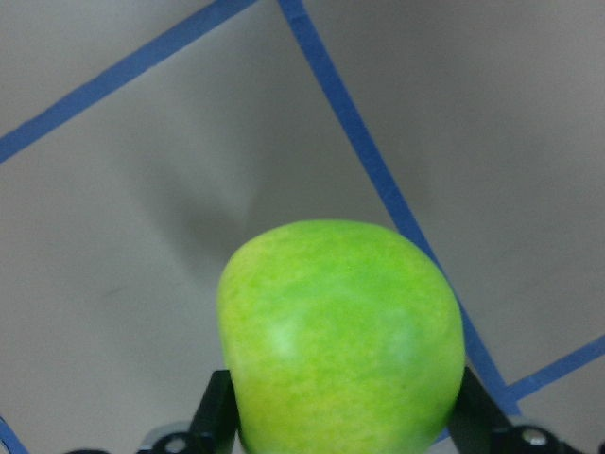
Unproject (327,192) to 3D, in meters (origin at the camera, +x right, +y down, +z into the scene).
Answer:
(0.011, -0.018, 0.213)

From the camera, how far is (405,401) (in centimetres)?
13.2

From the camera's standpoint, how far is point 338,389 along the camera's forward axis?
131 mm

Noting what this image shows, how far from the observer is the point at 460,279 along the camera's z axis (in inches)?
8.71

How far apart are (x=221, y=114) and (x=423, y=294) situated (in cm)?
12.5

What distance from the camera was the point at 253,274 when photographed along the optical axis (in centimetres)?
15.1

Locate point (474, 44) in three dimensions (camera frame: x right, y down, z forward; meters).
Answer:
(0.078, -0.085, 0.203)

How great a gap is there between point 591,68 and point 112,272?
250 mm

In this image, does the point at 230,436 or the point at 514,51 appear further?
the point at 514,51

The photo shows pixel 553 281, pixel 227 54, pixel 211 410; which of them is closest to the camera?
pixel 211 410

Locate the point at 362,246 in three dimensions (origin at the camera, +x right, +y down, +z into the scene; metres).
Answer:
(0.020, 0.006, 0.153)

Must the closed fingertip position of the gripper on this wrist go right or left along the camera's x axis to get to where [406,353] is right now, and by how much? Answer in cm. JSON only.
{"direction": "right", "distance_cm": 1.8}

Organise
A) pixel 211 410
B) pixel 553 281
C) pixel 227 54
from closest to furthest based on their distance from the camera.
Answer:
pixel 211 410 → pixel 227 54 → pixel 553 281

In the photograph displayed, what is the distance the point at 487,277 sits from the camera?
0.22 meters

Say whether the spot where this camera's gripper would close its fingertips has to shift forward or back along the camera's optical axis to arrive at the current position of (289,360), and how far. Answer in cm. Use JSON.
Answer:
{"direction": "back", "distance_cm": 2.7}

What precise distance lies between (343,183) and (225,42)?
0.09 m

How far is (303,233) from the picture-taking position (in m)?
0.16

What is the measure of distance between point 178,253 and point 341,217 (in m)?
0.08

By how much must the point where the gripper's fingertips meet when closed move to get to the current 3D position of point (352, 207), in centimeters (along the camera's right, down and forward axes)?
(1.1, -6.8, 5.3)

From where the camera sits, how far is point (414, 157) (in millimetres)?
211

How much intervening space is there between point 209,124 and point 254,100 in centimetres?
2.4

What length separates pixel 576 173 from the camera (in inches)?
8.42

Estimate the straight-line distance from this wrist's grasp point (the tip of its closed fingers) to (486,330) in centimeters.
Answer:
10.4

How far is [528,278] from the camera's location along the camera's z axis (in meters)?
0.22

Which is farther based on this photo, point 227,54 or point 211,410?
point 227,54

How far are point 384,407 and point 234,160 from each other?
0.426ft
